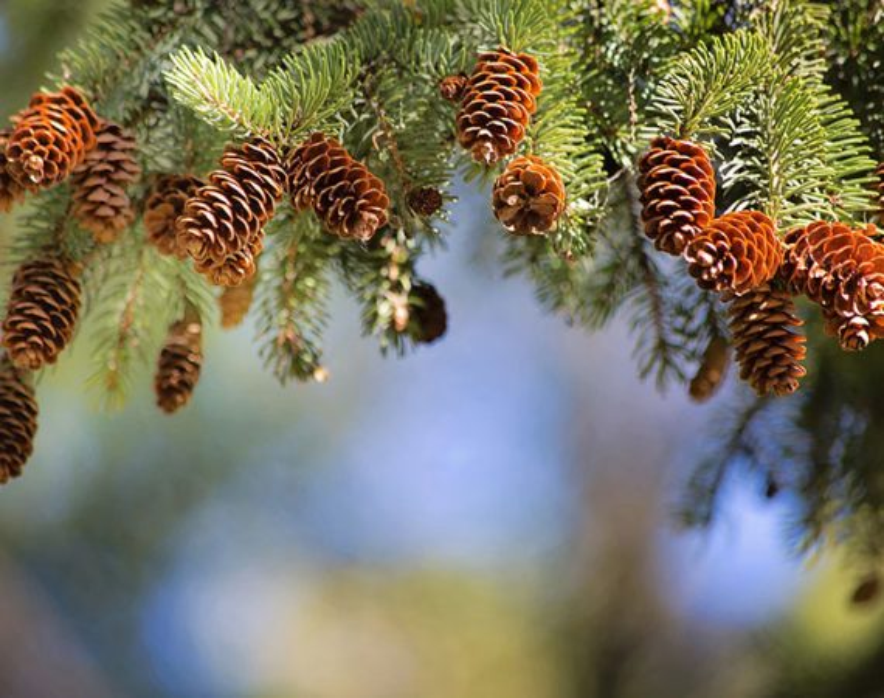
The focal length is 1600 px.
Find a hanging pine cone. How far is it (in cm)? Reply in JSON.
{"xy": [233, 213], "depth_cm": 51.4}
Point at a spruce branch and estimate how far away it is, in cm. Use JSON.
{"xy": [293, 298], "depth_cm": 67.5}
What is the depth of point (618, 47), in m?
0.588
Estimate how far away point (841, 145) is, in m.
0.550
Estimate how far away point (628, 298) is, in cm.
71.4
